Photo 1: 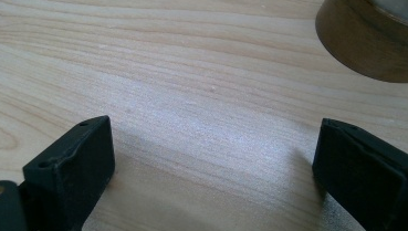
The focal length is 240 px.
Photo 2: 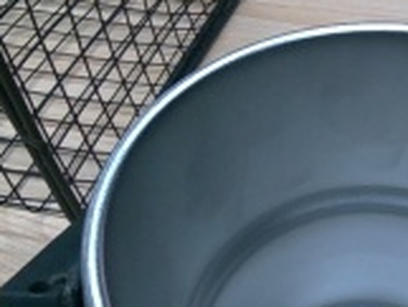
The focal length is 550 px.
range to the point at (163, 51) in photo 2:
10 in.
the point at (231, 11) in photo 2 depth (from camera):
10 in.
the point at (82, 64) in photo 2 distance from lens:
10 in.
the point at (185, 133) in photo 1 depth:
4 in.
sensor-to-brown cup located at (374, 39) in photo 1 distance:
4 in.
